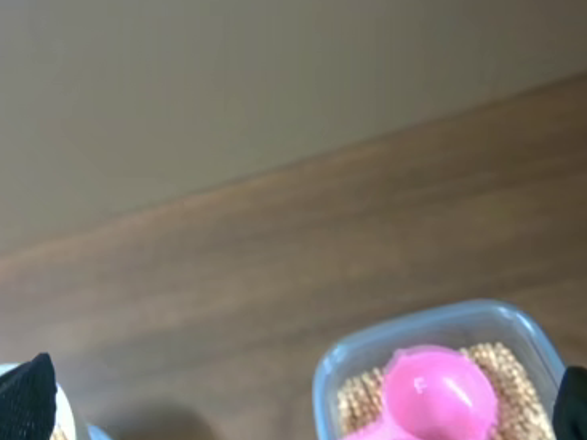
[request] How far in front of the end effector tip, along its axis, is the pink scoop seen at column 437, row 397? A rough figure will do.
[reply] Close to 8 in.
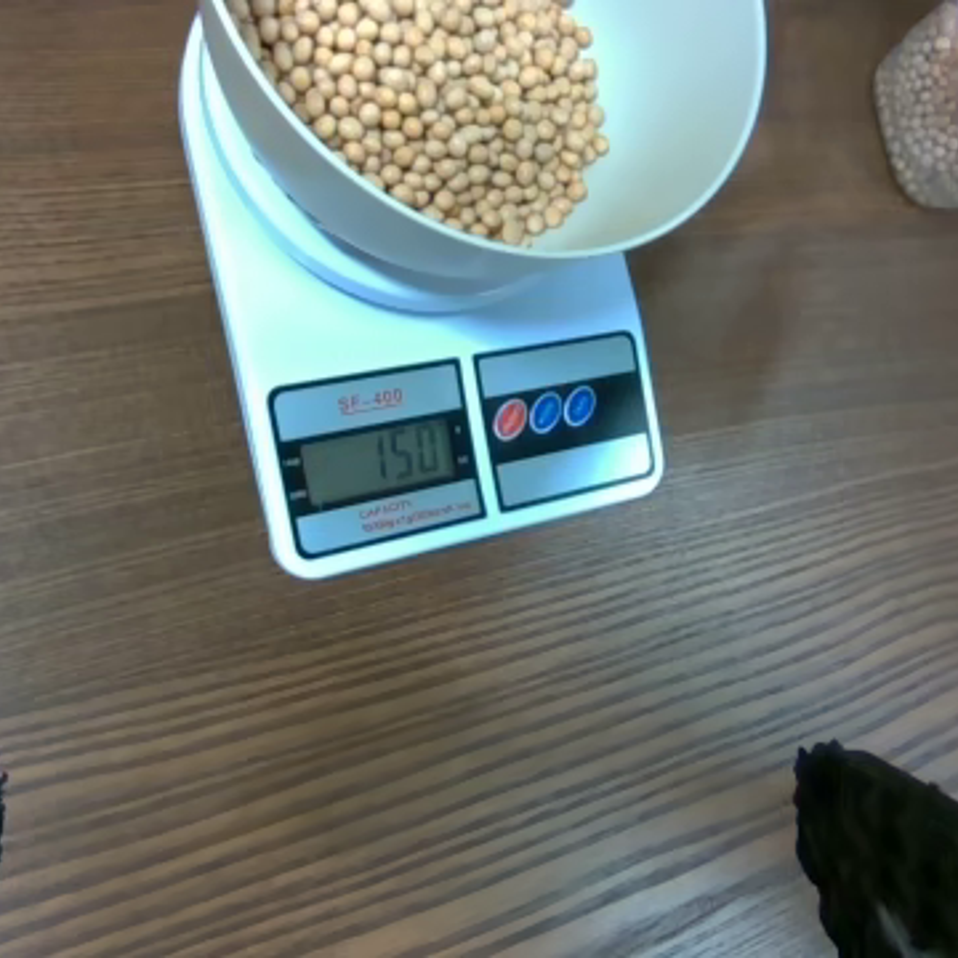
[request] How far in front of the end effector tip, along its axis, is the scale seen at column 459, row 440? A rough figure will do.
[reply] Close to 8 in.
